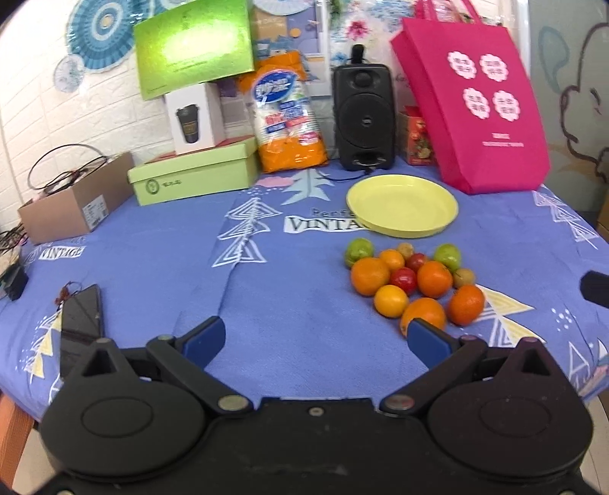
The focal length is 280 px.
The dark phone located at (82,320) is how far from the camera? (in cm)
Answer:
Approximately 28.1 cm.
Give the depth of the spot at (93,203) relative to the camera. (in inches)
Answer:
Approximately 19.7 in.
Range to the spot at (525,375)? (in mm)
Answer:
Approximately 59 mm.
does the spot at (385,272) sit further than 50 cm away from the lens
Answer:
No.
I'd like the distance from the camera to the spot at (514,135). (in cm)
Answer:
Approximately 47.1 cm.
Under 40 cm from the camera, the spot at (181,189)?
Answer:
No.
